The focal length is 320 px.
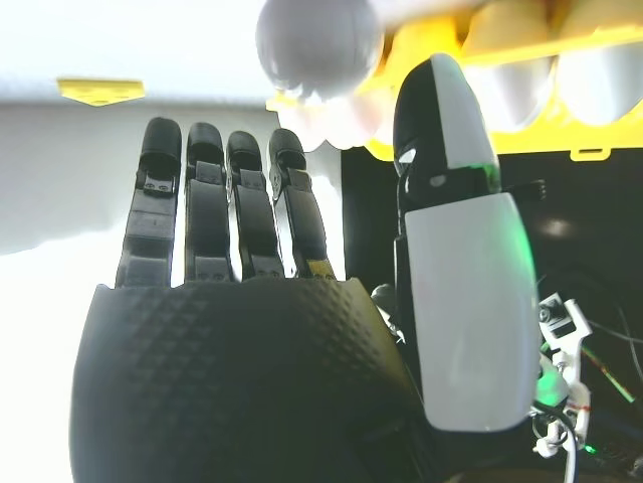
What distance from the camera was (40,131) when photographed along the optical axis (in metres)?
0.274

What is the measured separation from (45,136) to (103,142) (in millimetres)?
46

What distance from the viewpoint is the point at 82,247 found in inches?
11.84

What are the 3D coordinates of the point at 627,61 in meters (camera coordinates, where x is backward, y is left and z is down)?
(-0.116, -0.118, -0.073)

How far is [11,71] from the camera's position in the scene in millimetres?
188

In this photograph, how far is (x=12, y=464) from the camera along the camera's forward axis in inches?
11.03

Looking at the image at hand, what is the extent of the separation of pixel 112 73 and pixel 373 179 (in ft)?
1.350

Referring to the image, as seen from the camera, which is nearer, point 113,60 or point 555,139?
point 113,60

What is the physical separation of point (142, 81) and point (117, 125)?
0.338 feet

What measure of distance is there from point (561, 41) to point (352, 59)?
8.4 cm

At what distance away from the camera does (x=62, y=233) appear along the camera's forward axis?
0.953 ft

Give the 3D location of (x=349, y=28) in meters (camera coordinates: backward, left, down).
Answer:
(-0.107, -0.008, -0.076)

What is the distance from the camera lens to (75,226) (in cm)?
29.6

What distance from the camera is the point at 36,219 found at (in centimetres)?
27.7

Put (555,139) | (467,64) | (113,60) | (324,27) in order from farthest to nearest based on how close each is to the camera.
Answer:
(555,139)
(113,60)
(467,64)
(324,27)

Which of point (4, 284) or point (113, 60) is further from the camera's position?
point (4, 284)

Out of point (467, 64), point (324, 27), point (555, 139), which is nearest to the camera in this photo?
point (324, 27)

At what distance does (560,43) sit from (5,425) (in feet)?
1.583

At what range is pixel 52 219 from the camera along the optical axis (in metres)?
0.285

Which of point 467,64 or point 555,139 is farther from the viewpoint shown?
point 555,139

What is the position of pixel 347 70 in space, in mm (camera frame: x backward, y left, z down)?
(-113, -8, -64)

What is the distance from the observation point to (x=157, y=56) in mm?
191

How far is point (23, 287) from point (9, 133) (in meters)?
0.135
